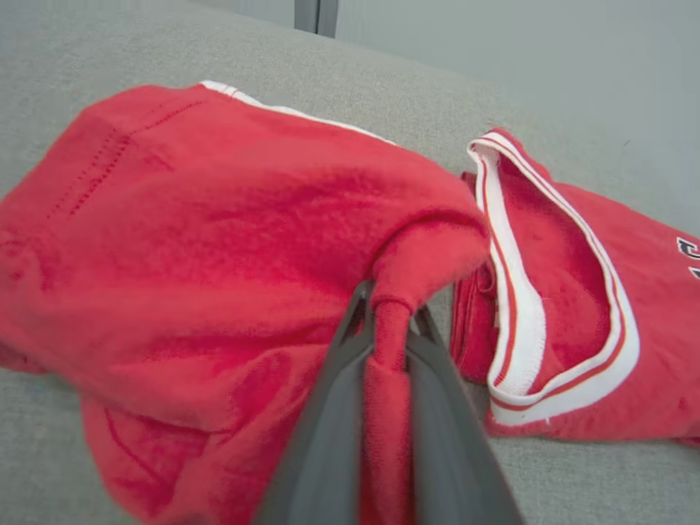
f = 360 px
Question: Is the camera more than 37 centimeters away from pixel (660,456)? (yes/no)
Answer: no

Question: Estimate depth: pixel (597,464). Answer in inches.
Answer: roughly 5.9 inches

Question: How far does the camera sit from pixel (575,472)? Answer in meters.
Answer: roughly 0.148 meters

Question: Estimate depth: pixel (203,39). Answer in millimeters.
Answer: roughly 300 millimeters

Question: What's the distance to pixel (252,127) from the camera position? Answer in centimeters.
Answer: roughly 13.9 centimeters

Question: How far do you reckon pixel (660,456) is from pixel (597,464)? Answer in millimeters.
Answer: roughly 36 millimeters

